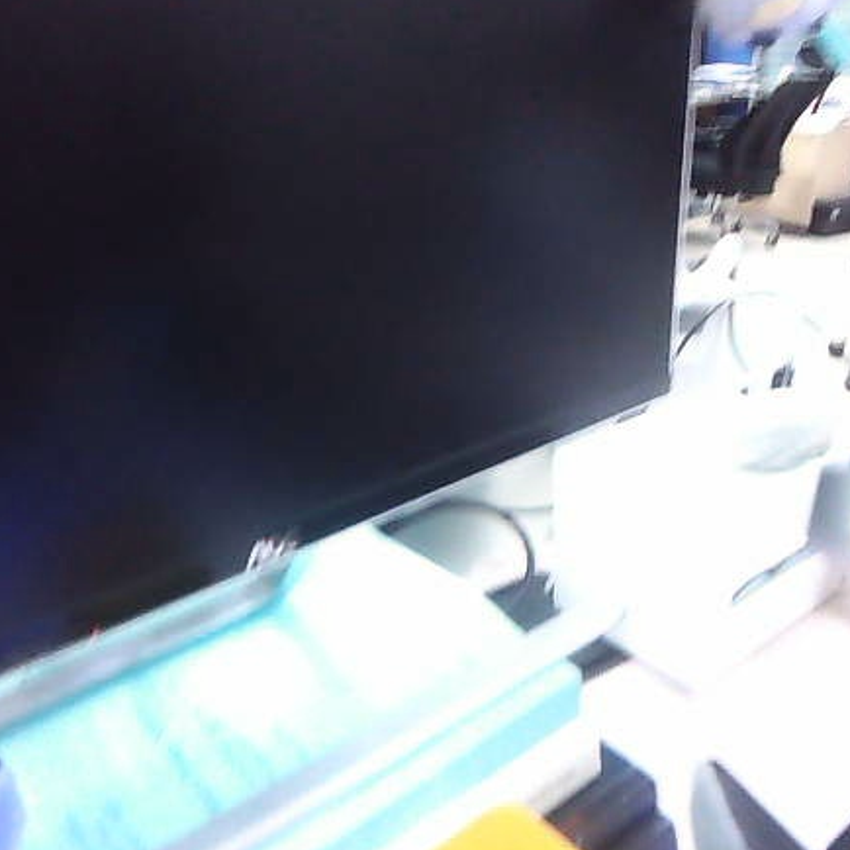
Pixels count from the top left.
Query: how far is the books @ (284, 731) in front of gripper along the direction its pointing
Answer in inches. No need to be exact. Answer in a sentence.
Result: Only counting the approach direction, the books @ (284, 731) is forward of the fingertip plane by 8 inches.
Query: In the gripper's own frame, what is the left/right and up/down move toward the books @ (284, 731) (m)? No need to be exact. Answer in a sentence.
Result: To center the books @ (284, 731) on the tool axis, the gripper moves 0.06 meters left and 0.22 meters down.
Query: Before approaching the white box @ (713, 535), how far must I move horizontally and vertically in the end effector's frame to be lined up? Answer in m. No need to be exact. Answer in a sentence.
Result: The sideways and vertical offset from the gripper's axis to the white box @ (713, 535) is 0.16 meters right and 0.22 meters down.
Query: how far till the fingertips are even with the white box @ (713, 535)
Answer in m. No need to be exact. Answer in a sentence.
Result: Along the gripper's pointing direction, the white box @ (713, 535) lies ahead of the fingertips by 0.33 meters.
